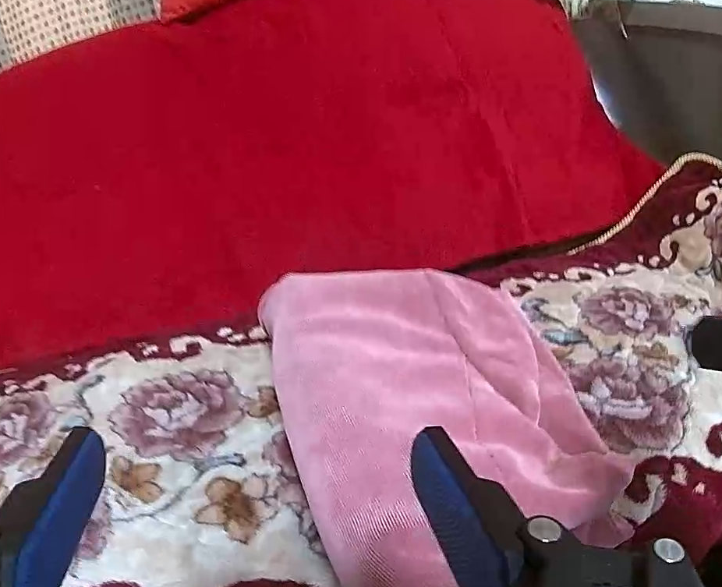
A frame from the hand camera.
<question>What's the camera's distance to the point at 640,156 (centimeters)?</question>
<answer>75.0</answer>
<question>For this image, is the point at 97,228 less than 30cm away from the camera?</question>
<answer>No</answer>
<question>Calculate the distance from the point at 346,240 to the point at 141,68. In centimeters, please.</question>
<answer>43.0</answer>
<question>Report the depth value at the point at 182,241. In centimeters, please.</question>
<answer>62.6</answer>
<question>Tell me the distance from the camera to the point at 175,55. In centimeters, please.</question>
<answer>65.3</answer>
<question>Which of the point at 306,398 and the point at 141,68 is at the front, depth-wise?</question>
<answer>point at 306,398</answer>
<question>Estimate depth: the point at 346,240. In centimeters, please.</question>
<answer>65.4</answer>
